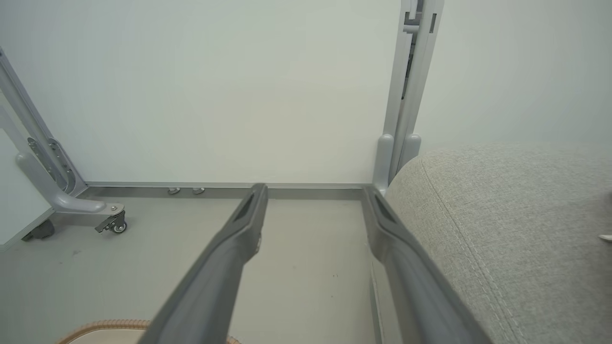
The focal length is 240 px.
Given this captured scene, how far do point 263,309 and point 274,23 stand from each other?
56.9 centimetres

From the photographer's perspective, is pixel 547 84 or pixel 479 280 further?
pixel 547 84

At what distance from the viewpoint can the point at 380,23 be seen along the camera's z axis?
45.7cm

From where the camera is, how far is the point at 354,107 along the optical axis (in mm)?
549

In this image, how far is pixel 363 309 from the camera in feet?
1.469

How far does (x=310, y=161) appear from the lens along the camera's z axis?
25.01 inches

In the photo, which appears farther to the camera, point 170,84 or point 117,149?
point 117,149

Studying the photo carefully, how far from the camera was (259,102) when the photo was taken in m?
0.555

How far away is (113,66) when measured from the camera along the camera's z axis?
52.3cm

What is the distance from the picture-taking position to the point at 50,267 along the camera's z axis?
0.549m

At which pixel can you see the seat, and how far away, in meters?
[516, 215], 0.196 meters

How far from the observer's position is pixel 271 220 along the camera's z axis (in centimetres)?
65.7

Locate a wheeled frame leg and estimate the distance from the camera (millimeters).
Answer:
(62, 200), 603 millimeters

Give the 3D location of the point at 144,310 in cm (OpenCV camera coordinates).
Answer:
(-32.6, 28.4, 46.0)

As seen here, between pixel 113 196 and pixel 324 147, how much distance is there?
704mm

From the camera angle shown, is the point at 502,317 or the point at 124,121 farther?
the point at 124,121

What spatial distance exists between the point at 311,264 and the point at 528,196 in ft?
1.393

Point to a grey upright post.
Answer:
(409, 96)

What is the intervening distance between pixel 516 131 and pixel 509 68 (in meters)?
0.158

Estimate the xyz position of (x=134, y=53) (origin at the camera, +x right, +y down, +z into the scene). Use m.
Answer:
(-0.381, -0.261, 0.507)
